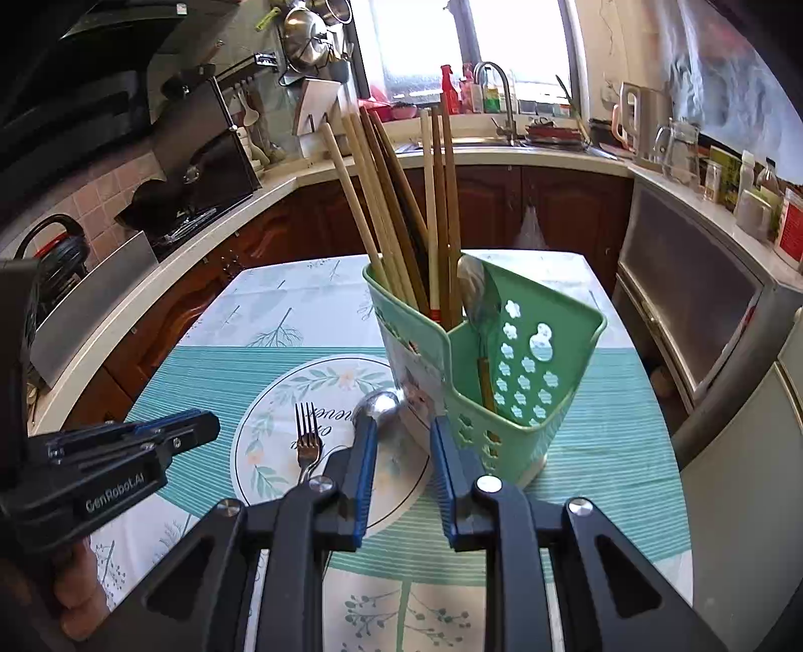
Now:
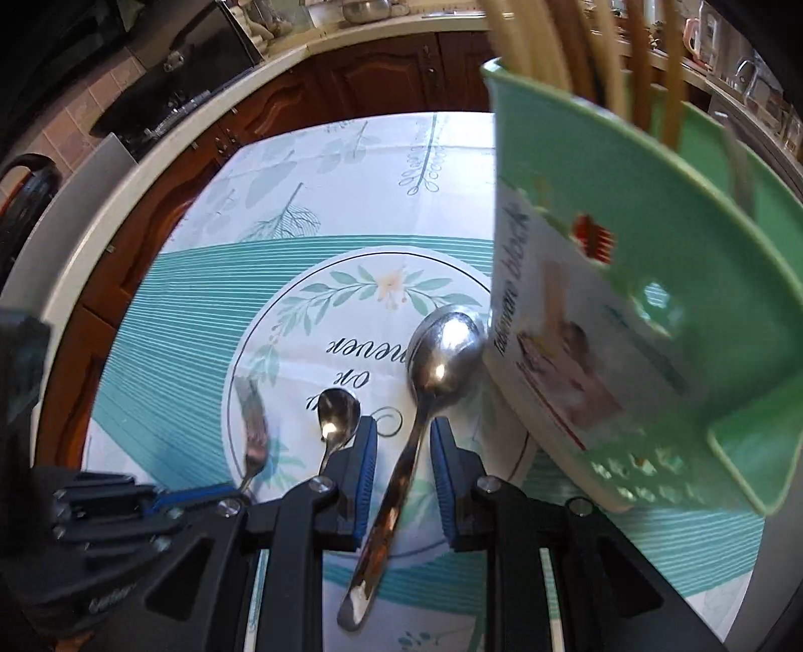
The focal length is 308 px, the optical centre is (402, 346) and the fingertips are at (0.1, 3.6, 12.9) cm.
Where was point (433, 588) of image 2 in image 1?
[372, 557]
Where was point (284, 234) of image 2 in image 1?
[279, 344]
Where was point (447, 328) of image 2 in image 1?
[378, 400]
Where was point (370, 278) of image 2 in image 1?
[334, 373]
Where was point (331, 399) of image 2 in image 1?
[307, 442]
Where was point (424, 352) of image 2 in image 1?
[363, 414]
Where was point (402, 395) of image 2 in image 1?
[350, 438]
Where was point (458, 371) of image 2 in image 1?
[383, 423]
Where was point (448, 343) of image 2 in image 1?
[378, 408]
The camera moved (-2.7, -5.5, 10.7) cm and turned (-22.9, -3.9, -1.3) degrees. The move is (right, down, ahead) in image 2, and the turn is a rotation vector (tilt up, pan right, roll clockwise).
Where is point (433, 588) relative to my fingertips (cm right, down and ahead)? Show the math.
Match in image 1: (372, 557)
Lens distortion: too large to triangulate
Estimated depth ≈ 11.9 cm
Right of the camera ≈ 1.6 cm
Down from the camera ≈ 12.1 cm
Offset = (right, down, depth) − fingertips = (1.6, 12.1, 11.9) − (0.1, 3.6, 12.9) = (1.5, 8.5, -1.0) cm
Would the fingertips close on that exact spot? no
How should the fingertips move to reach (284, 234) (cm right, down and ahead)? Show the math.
Match in image 1: (279, 344)
Lens distortion: too large to triangulate
Estimated depth ≈ 24.5 cm
Right of the camera ≈ -10.4 cm
Down from the camera ≈ -9.9 cm
Offset = (right, down, depth) − fingertips = (-10.4, -9.9, 24.5) − (0.1, 3.6, 12.9) = (-10.5, -13.5, 11.6) cm
Would the fingertips close on that exact spot? no
